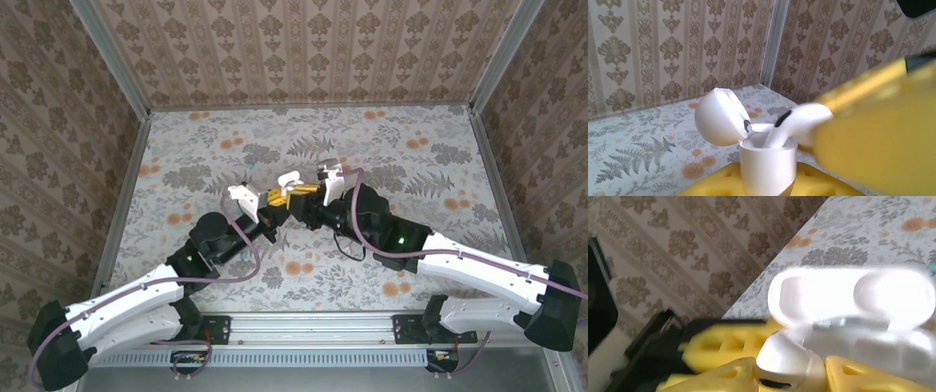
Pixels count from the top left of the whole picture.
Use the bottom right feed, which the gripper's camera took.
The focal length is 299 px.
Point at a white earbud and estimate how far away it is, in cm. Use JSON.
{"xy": [787, 365], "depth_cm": 8.2}
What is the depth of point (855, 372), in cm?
8.0
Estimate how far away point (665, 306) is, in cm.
65.7
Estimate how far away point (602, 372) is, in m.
0.128
